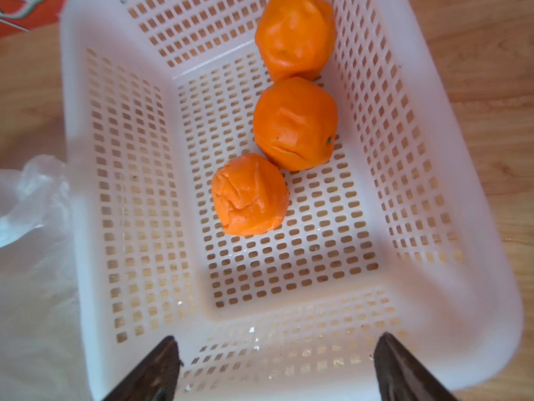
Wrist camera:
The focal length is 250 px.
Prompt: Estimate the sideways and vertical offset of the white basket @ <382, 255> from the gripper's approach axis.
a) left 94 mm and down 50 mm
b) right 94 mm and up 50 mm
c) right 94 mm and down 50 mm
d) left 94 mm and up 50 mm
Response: c

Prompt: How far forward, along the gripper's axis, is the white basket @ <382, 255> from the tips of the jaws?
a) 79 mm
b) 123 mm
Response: b

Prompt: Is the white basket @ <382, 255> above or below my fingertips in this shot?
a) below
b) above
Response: b

